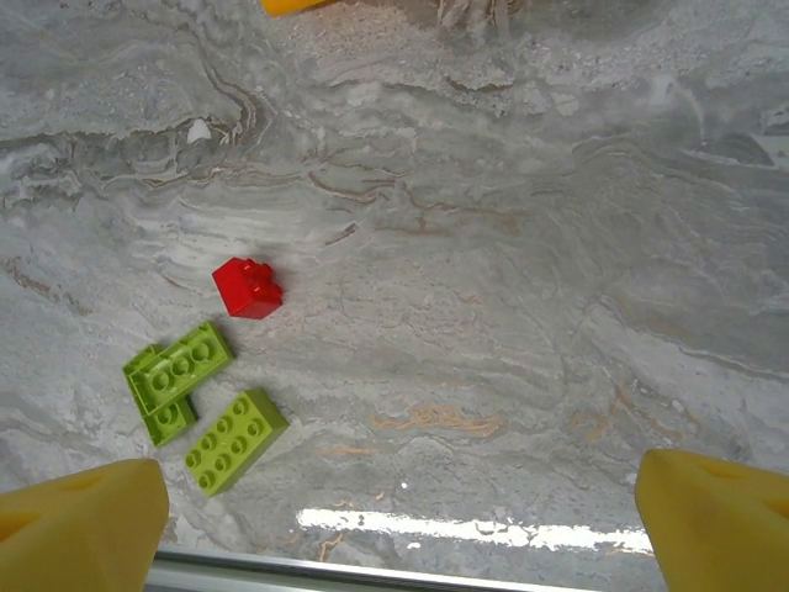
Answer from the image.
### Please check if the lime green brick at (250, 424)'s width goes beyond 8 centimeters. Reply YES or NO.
NO

